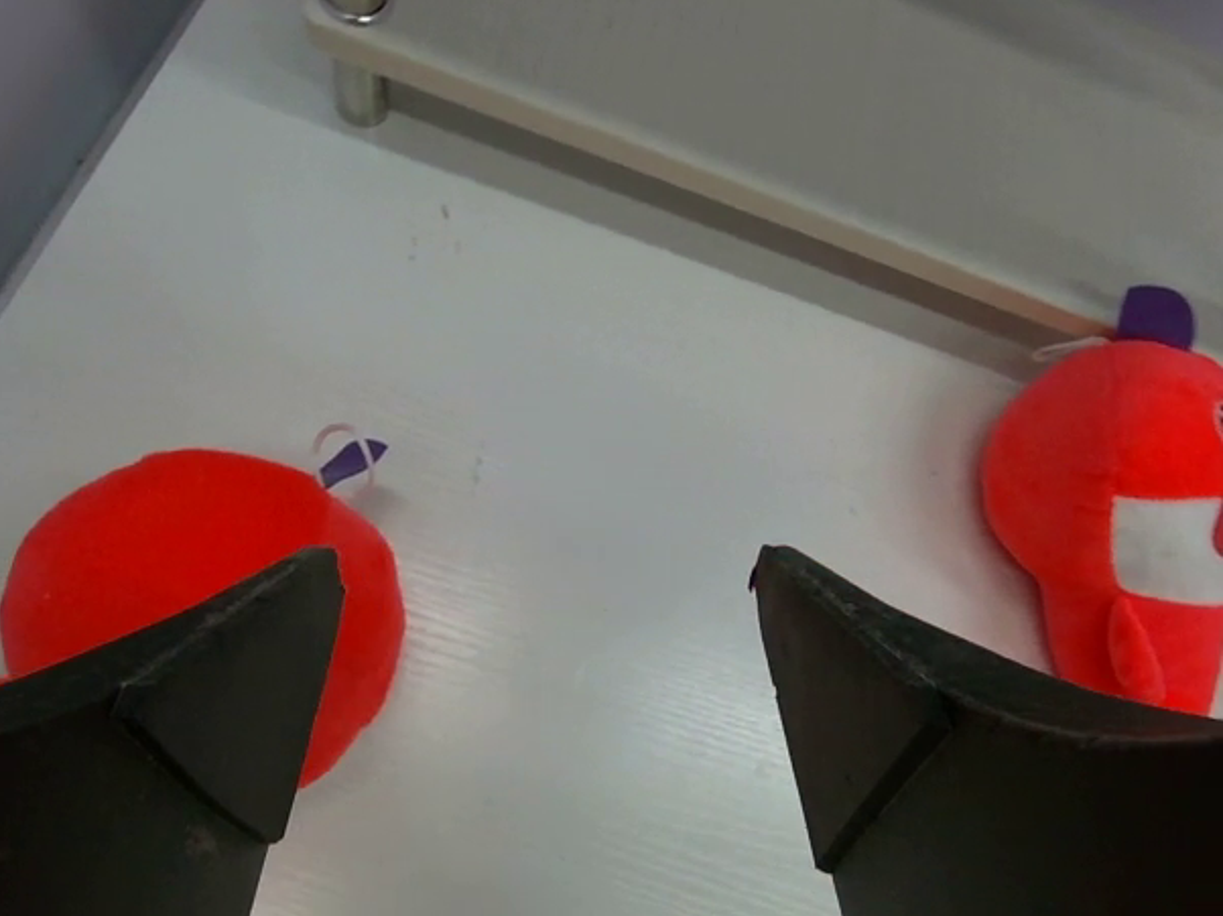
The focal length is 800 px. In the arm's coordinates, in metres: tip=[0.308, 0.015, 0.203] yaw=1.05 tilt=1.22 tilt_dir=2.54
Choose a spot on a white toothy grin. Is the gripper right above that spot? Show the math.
White toothy grin: pixel (1167, 539)
Going straight down, the gripper lands at: (471, 660)
Gap right in the image ≈ 0.269 m
Gap up in the image ≈ 0.042 m
Image right, in the arm's axes = (cos(yaw), sin(yaw)) = (cos(1.05), sin(1.05)) = (0.498, 0.867)
Image up, in the arm's axes = (-sin(yaw), cos(yaw)) = (-0.867, 0.498)
Move = gap right · image right + gap up · image up = 0.269 · (0.498, 0.867) + 0.042 · (-0.867, 0.498) = (0.098, 0.254) m
New position = tip + move = (0.308, 0.015) + (0.098, 0.254) = (0.406, 0.269) m
Distance to move = √(0.098² + 0.254²) = 0.272 m
Lined up (within 0.02 m)? 0.272 ≥ 0.02, so no
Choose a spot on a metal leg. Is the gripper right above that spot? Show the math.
Metal leg: pixel (358, 7)
Going straight down, the gripper lands at: (471, 660)
Gap right in the image ≈ -0.061 m
Gap up in the image ≈ 0.251 m
Image right, in the arm's axes = (cos(yaw), sin(yaw)) = (cos(1.05), sin(1.05)) = (0.498, 0.867)
Image up, in the arm's axes = (-sin(yaw), cos(yaw)) = (-0.867, 0.498)
Move = gap right · image right + gap up · image up = -0.061 · (0.498, 0.867) + 0.251 · (-0.867, 0.498) = (-0.248, 0.072) m
New position = tip + move = (0.308, 0.015) + (-0.248, 0.072) = (0.060, 0.087) m
Distance to move = √((-0.248)² + 0.072²) = 0.258 m
Lined up (within 0.02 m)? 0.258 ≥ 0.02, so no
